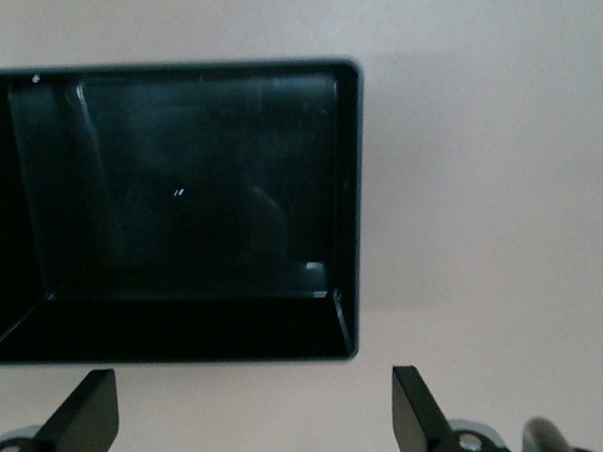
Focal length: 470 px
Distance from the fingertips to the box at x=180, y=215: 307 mm.
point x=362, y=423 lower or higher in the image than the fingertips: Lower.
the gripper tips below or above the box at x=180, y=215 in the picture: Below.
